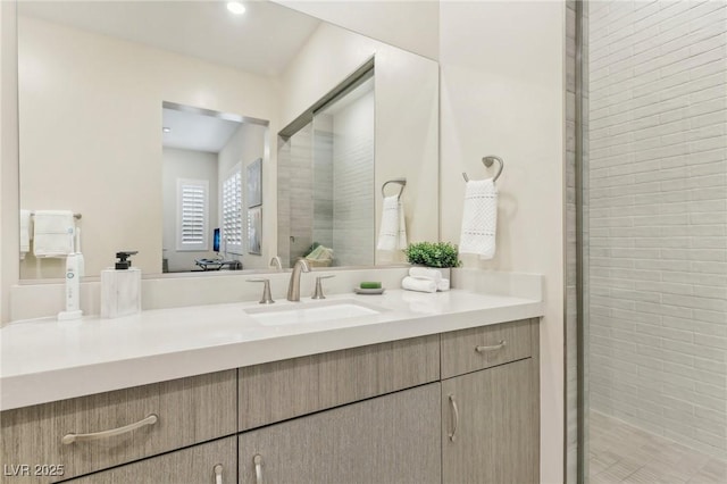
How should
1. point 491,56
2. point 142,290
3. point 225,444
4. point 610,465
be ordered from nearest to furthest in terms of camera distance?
point 225,444 < point 142,290 < point 610,465 < point 491,56

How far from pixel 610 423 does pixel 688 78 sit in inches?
53.8

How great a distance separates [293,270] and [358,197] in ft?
1.82

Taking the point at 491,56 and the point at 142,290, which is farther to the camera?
the point at 491,56

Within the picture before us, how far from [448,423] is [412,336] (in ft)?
1.07

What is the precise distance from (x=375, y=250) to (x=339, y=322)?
80 centimetres

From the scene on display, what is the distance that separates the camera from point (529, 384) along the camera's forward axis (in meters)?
1.32

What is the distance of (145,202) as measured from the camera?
3.83 ft

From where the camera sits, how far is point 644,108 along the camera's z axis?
1.41 meters

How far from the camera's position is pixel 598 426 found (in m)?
1.34

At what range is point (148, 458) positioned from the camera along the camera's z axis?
0.67 m

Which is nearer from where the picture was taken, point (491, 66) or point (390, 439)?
point (390, 439)

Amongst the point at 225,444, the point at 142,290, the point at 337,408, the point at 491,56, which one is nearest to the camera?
the point at 225,444

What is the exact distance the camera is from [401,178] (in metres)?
1.81

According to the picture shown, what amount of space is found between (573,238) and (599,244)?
140mm

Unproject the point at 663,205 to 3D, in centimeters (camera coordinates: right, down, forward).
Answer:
(118, -15, 138)

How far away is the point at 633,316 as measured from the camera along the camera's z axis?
1.43m

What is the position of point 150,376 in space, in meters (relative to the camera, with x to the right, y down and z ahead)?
(-0.41, 0.26, 0.66)

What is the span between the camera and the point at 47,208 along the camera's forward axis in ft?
3.39

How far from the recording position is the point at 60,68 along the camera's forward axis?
106 centimetres

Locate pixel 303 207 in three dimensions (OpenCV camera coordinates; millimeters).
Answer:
(-261, -152, 1532)

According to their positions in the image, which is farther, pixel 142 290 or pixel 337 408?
pixel 142 290

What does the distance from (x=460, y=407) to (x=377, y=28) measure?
169 centimetres
